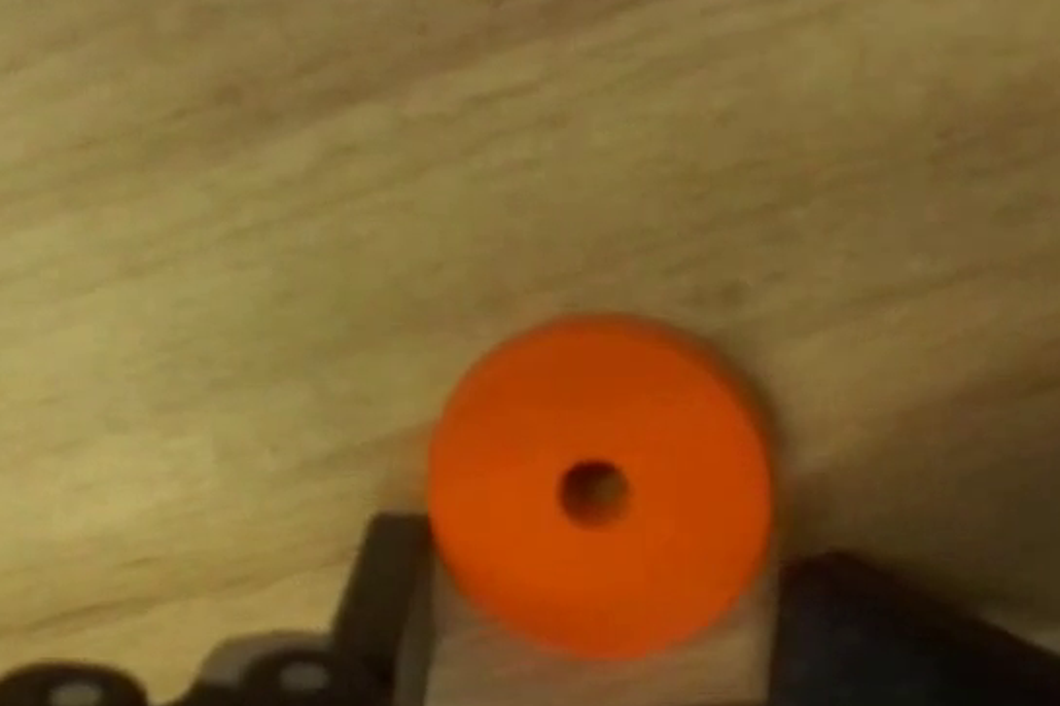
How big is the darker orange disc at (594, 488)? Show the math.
Real size ≈ 3.6 cm
Opposite edges: (428, 488), (771, 488)
Size in the image = 771 − 428 = 343 px
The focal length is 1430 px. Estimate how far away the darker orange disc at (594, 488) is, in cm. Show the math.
Distance from the camera = focal length × real size ÷ size in the image = 1430 × 3.6 ÷ 343 = 15.0 cm
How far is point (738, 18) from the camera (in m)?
0.144
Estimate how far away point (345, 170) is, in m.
0.156
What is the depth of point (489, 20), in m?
0.149
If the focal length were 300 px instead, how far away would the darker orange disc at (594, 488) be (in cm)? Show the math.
Distance from the camera = focal length × real size ÷ size in the image = 300 × 3.6 ÷ 343 = 3.1 cm
